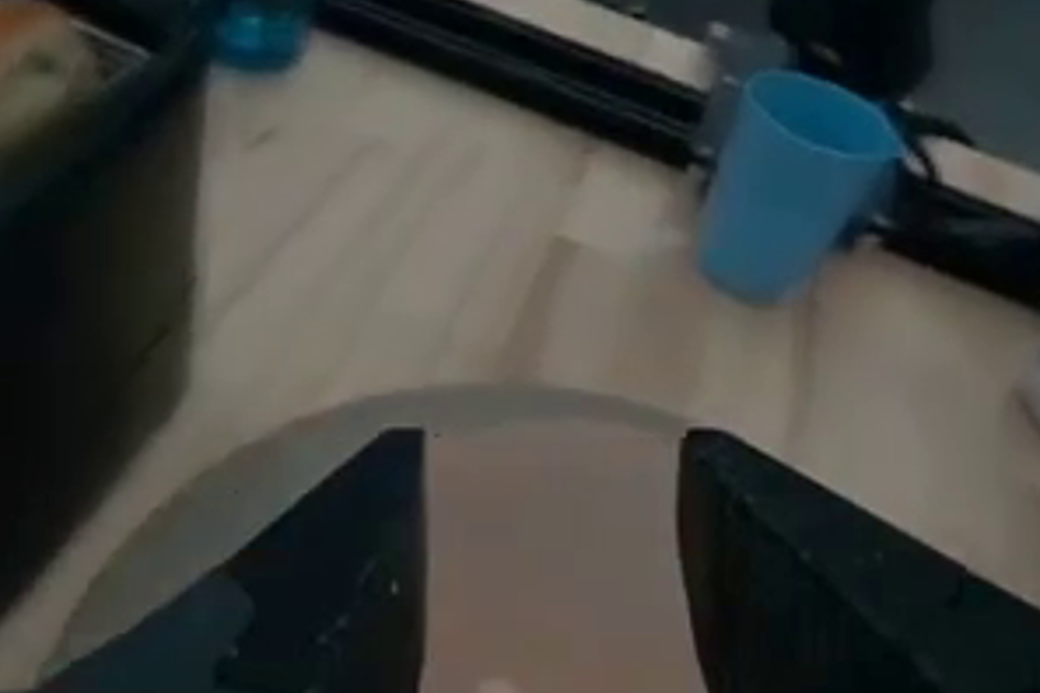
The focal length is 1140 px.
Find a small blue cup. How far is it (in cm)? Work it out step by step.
Position in the image: (807, 159)
Edge pixels: (759, 302), (836, 84)
Size in the image = √((836 - 759)² + (302 - 84)²) = 231 px
True size ≈ 11.9 cm
Distance from the camera = focal length × true size / size in the image = 1140 × 11.9 / 231 = 58.7 cm
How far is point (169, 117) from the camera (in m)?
0.34
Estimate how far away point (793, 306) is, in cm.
61.1
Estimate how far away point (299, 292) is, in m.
0.52
